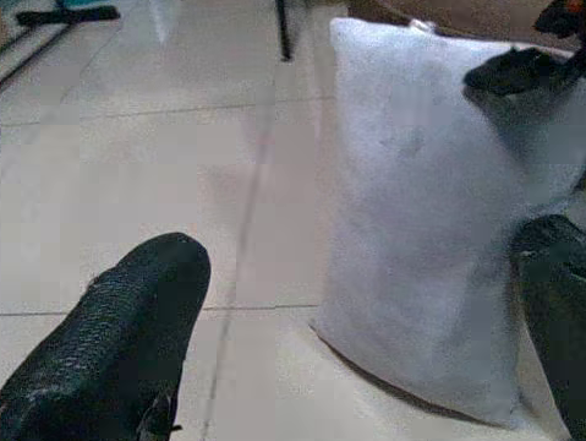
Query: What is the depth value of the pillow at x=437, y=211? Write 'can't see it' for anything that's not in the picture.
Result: Looks like 16.8 inches.
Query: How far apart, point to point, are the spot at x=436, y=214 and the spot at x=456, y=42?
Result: Estimated: 5.6 inches.
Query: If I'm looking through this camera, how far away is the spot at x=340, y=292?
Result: Looks like 21.9 inches.
